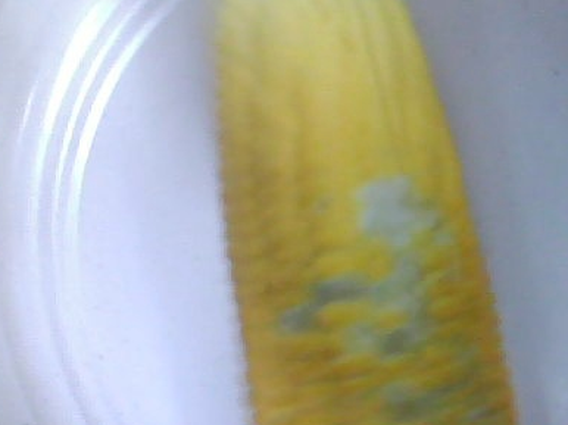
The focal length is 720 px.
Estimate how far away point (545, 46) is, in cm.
13.8
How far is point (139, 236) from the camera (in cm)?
17.3
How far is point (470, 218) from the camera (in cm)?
12.7
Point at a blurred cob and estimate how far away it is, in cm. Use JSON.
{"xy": [375, 269], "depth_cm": 10.8}
